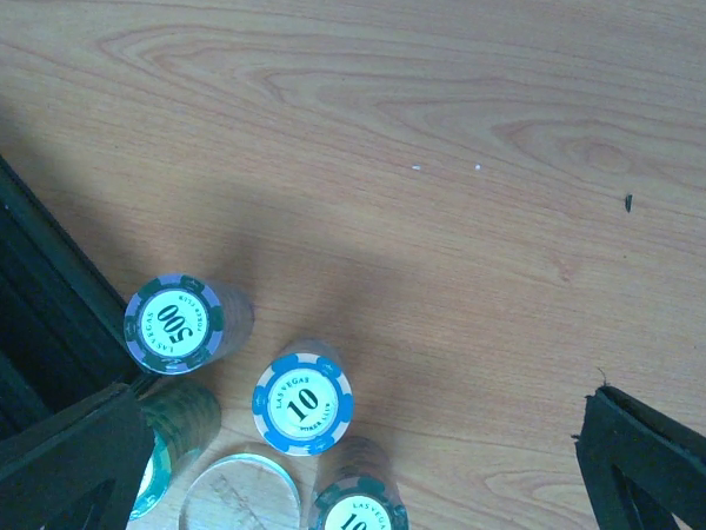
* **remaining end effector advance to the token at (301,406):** 66 mm
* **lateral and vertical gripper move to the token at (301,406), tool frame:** 24 mm to the left, 65 mm down
